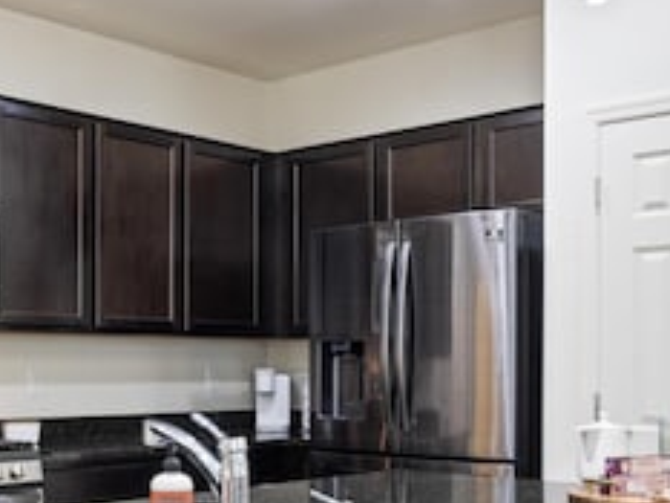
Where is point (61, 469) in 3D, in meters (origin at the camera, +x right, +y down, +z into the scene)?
(-1.07, 0.86, 4.18)

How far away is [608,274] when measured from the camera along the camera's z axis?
411 centimetres

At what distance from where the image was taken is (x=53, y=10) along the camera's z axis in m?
4.84

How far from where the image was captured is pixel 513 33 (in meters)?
5.33

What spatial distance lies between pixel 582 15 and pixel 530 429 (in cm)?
151

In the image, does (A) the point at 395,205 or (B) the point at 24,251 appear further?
(A) the point at 395,205

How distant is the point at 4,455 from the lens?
151 inches

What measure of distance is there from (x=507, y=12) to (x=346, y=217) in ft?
3.72

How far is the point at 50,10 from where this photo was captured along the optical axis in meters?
4.84

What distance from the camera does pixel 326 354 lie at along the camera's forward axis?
494cm

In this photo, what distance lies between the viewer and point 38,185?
14.8 ft

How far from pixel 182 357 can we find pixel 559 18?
2.43 metres

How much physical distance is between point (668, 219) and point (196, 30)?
233 centimetres

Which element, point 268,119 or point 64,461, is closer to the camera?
point 64,461

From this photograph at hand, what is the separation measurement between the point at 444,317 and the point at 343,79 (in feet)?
6.06

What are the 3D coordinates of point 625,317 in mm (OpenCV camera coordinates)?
(979, 241, 4061)

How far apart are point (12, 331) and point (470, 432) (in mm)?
1902

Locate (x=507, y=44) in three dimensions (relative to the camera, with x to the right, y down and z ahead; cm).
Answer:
(74, -92, 533)

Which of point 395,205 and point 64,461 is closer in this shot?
point 64,461

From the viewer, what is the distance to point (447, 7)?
5.09 meters

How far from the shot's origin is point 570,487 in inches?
116
